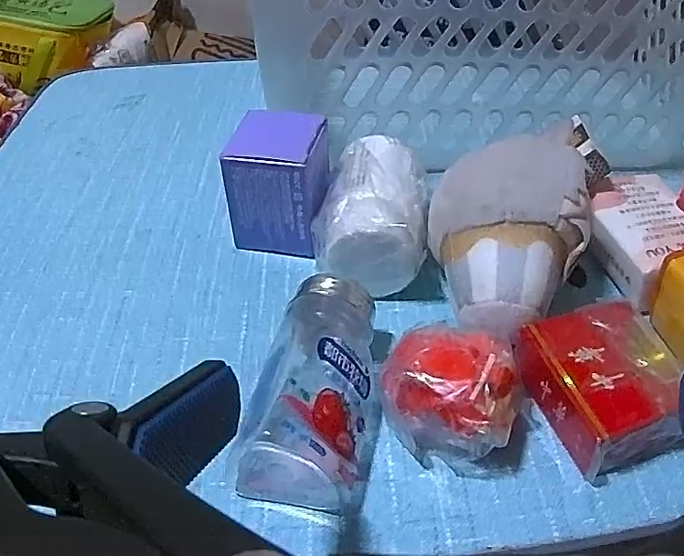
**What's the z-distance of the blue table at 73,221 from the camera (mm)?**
The depth of the blue table at 73,221 is 332mm.

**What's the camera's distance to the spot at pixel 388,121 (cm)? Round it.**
The spot at pixel 388,121 has a depth from the camera of 34cm.

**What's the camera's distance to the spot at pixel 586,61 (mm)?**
The spot at pixel 586,61 sits 310mm from the camera.

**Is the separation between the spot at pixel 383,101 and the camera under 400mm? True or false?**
true

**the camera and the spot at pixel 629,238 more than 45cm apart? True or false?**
false

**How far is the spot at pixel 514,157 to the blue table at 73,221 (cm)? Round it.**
Taking depth into account, the spot at pixel 514,157 and the blue table at 73,221 are 22cm apart.

